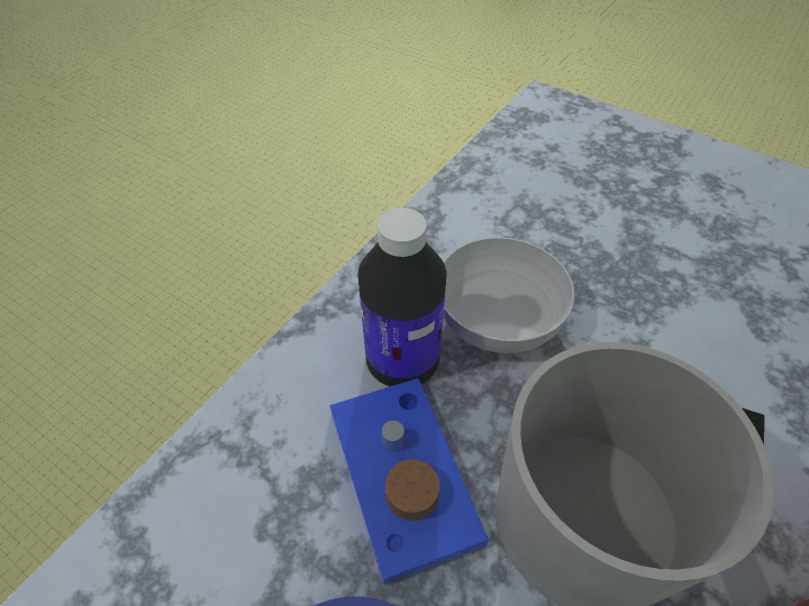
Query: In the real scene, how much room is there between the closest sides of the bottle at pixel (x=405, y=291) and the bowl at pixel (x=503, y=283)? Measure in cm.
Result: 0.7cm
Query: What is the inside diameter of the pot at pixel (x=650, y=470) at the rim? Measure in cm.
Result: 12.0cm
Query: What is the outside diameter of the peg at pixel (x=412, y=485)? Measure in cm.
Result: 3.5cm
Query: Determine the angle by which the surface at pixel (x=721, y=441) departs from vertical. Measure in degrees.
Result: 3°
